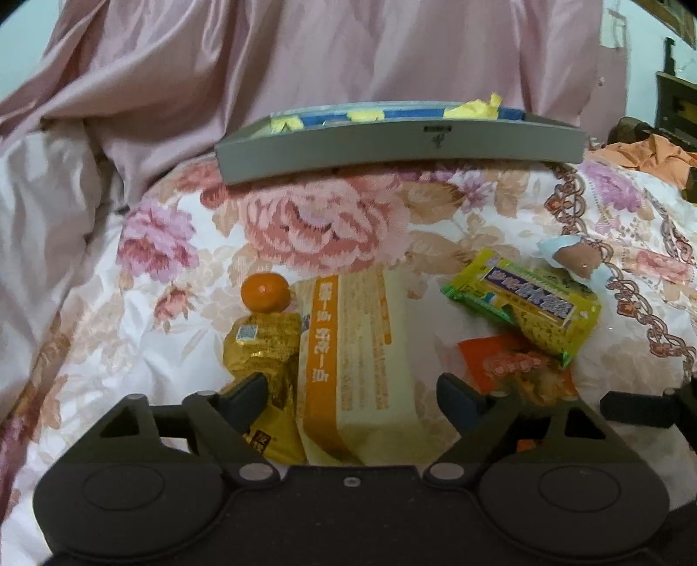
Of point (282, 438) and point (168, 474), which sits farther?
point (282, 438)

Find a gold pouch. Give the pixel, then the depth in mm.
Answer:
[263, 353], 195 mm

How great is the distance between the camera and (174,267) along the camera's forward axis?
27.2 cm

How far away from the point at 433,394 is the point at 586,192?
0.276 metres

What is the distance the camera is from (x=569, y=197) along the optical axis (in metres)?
0.274

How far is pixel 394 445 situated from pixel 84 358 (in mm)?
269

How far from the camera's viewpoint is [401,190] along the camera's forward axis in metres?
0.273

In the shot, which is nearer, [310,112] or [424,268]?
[424,268]

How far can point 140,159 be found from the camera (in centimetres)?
32.5

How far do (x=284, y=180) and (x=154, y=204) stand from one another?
139 mm

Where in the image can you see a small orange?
(265, 293)

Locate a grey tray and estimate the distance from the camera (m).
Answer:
(401, 150), 0.242 m

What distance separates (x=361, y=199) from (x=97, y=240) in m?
0.323

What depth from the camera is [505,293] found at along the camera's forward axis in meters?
0.210

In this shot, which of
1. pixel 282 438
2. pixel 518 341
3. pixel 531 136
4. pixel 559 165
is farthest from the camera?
pixel 559 165

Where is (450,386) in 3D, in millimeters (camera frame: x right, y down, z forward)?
(40, 35, 125)

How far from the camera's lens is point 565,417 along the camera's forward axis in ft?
0.241

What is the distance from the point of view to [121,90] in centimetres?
23.9

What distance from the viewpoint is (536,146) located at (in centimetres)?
23.7

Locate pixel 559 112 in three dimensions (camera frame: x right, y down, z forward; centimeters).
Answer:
(46.3, -41.9, 52.7)
